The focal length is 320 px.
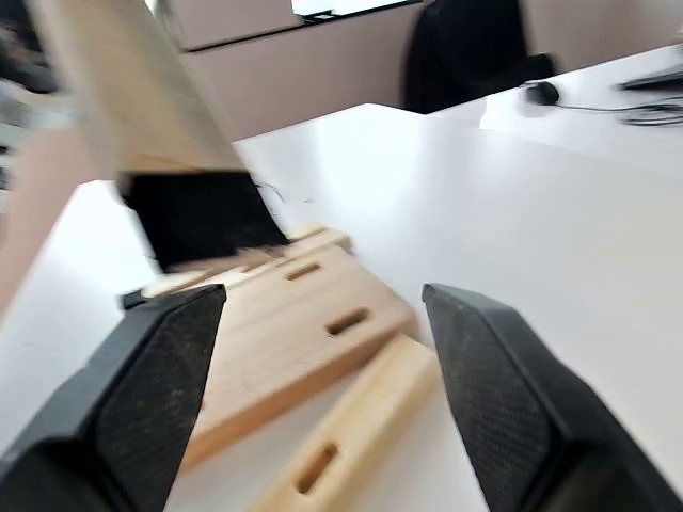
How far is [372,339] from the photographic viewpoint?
24.0 centimetres

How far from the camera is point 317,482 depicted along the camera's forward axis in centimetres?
17.7

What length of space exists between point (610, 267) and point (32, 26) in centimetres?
44.7

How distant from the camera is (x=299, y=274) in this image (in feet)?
1.10

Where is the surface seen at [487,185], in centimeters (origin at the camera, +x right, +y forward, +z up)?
(21.1, 44.4, 12.3)

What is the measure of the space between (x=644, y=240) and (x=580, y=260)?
6.9 cm

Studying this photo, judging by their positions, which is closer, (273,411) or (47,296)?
(273,411)

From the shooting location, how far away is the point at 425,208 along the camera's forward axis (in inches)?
16.70

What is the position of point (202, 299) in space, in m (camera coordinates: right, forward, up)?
(-0.036, 0.088, -0.007)

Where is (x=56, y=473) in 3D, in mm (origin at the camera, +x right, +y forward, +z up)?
(-42, 48, -30)

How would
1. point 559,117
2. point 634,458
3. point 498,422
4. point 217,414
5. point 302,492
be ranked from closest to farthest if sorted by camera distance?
point 634,458, point 498,422, point 302,492, point 217,414, point 559,117

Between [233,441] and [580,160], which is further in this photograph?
[580,160]

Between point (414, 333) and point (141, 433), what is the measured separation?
0.703 ft

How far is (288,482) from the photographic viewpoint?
174 mm

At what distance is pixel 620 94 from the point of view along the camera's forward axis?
63.7 centimetres

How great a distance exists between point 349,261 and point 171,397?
0.859ft

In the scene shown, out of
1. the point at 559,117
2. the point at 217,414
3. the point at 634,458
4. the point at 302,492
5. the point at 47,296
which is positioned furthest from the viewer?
the point at 559,117

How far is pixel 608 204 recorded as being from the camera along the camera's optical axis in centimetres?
36.1

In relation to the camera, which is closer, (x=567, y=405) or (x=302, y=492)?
(x=567, y=405)

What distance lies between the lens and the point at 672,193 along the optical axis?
0.36 metres

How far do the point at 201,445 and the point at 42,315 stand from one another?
313 millimetres

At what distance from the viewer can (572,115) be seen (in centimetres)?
59.4

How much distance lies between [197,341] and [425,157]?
1.814 ft
